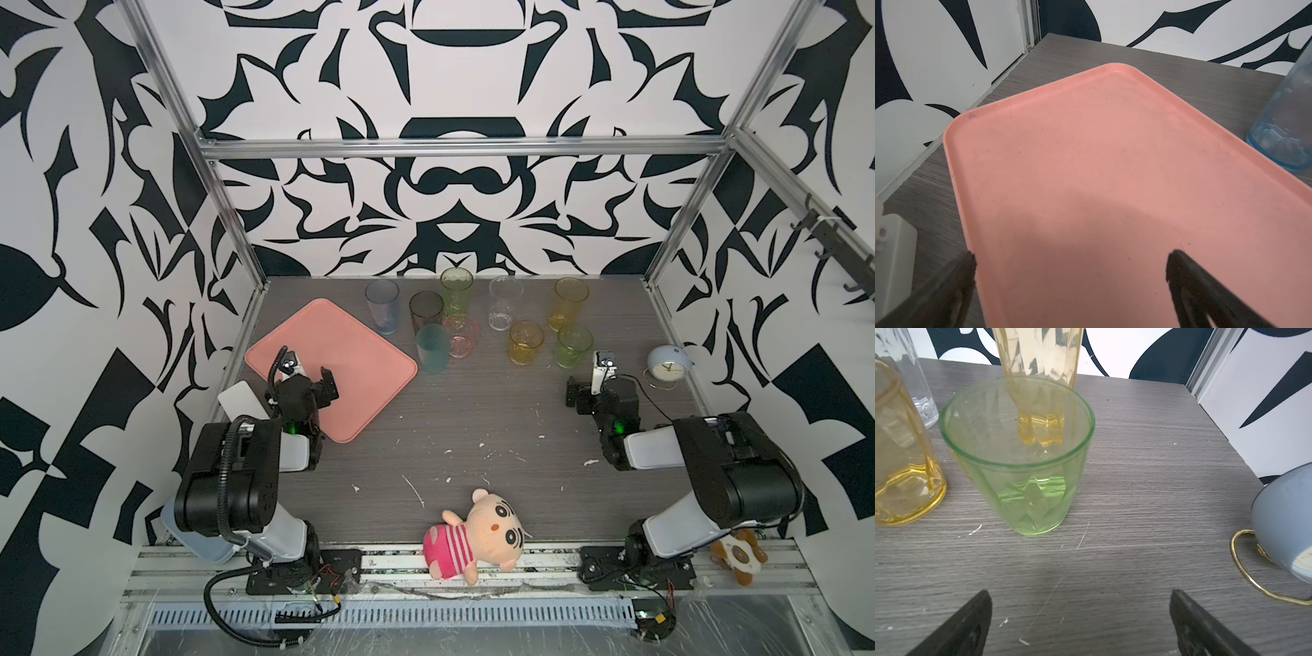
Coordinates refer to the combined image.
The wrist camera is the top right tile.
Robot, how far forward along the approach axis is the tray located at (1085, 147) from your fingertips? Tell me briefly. 5.4 inches ahead.
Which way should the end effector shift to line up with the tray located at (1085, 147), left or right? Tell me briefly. I'm going with right.
